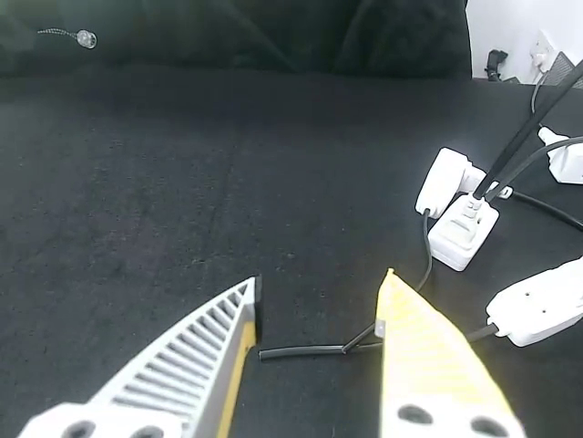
- the paired sockets at (465, 235) depth value: 10.0 inches
- camera proximity the spot at (498, 338) vs the spot at (292, 127): the spot at (498, 338)
- the spot at (381, 279) distance from viewpoint: 10.3 inches
- the paired sockets at (465, 235) → the spot at (554, 273) length: 2.1 inches
- the spot at (285, 412) camera distance: 8.2 inches
- the spot at (244, 129)/the spot at (554, 273) farther from lens: the spot at (244, 129)
